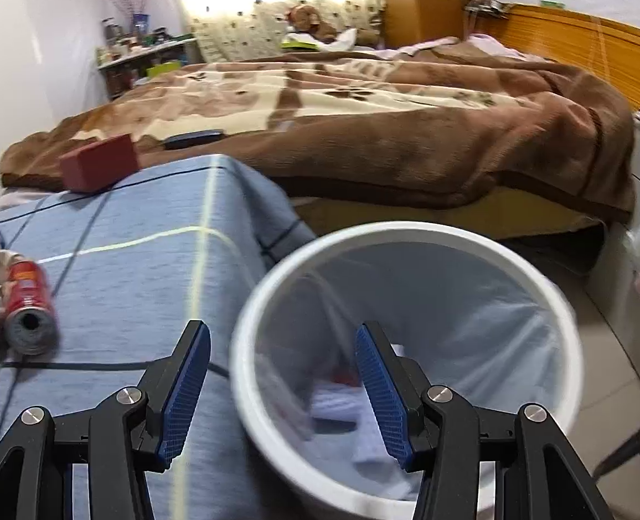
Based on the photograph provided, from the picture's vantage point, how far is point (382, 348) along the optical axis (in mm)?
102

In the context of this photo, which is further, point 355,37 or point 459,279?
point 355,37

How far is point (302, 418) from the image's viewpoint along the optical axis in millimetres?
275

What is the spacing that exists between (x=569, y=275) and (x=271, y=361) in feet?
3.50

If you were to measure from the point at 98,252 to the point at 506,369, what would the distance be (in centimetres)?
40.7

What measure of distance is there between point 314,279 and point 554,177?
0.65m

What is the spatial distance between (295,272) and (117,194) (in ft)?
1.03

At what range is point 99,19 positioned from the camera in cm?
166.6

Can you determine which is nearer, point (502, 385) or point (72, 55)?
point (502, 385)

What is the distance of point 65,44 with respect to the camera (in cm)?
135.5

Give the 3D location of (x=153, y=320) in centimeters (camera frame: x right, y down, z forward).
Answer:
(-12.5, 4.7, 23.4)

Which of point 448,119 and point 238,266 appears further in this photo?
point 448,119

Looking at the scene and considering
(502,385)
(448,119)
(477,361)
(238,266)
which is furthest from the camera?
(448,119)

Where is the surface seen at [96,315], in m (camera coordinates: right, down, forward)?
(-0.184, 0.049, 0.238)

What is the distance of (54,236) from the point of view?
1.122 feet

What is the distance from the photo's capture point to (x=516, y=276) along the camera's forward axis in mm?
247

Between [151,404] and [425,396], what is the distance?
68 mm

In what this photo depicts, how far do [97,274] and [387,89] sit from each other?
939 millimetres

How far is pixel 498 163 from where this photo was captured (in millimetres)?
590

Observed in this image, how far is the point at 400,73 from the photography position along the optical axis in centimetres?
97.9

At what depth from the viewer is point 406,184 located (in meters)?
0.61

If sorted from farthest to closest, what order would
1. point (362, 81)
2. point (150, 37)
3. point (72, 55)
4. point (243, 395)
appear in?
point (150, 37), point (72, 55), point (362, 81), point (243, 395)

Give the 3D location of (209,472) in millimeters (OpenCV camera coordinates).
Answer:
(-56, 116, 153)
